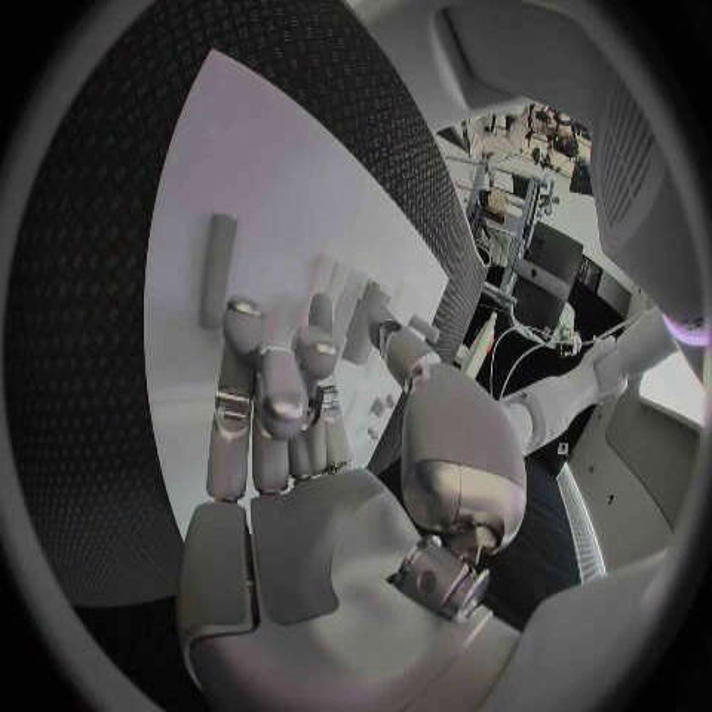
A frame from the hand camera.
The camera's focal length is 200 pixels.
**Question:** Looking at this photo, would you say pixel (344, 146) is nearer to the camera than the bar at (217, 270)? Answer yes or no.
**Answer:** no

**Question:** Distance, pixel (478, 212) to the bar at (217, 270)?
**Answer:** The distance separating pixel (478, 212) and the bar at (217, 270) is roughly 51.3 inches.

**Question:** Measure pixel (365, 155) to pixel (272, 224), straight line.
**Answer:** From pixel (365, 155) to pixel (272, 224) it is 3.6 inches.

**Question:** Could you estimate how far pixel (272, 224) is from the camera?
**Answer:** The camera's distance to pixel (272, 224) comes out to 4.3 inches.

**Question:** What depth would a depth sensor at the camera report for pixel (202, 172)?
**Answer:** Pixel (202, 172) appears at a camera distance of 2.7 inches.

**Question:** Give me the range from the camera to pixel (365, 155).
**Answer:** The distance from the camera to pixel (365, 155) is 5.1 inches.

